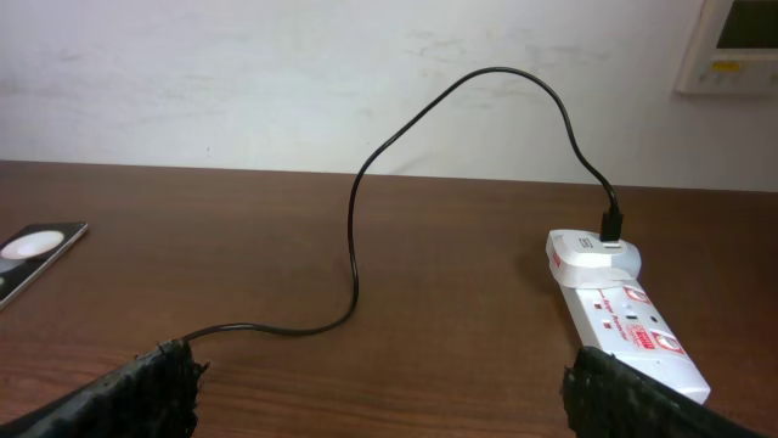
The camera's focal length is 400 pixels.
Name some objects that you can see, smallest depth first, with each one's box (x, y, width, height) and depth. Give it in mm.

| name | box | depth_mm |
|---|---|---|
| white power strip | [546, 230, 164, 174] | 309 |
| black usb cable | [182, 67, 440, 275] | 379 |
| black smartphone | [0, 223, 88, 86] | 422 |
| white wall-mounted device | [676, 0, 102, 94] | 475 |

